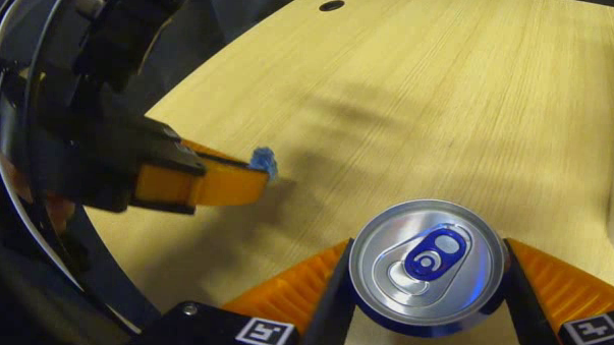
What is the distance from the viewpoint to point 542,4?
336 millimetres

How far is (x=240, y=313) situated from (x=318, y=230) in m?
0.164

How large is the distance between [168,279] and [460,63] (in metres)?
0.391

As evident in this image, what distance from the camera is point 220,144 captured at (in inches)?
15.09

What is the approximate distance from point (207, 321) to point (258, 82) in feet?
1.309

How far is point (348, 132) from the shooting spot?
1.053 ft

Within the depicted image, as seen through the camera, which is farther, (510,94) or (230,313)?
(510,94)

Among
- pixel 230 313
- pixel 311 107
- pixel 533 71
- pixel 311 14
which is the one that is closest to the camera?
pixel 230 313

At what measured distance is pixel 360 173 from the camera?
0.283m

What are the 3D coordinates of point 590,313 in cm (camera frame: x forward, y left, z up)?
(6.4, -7.5, -5.3)

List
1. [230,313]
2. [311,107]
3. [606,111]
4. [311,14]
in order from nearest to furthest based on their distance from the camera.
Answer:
1. [230,313]
2. [606,111]
3. [311,107]
4. [311,14]

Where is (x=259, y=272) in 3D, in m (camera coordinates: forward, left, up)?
(0.254, 0.042, -0.088)

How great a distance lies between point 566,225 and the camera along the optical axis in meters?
0.179

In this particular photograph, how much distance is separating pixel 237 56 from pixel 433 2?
32.5cm

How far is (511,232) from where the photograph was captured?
196mm

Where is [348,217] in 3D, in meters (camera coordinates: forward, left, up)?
(0.258, -0.031, -0.039)

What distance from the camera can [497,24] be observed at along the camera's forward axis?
33.4cm

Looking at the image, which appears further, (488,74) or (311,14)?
(311,14)

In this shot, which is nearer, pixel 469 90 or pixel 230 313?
pixel 230 313

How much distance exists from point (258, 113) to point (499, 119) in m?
0.268

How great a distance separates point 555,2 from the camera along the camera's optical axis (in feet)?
1.078

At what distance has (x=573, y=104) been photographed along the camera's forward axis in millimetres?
227

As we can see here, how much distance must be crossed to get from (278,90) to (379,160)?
7.53 inches
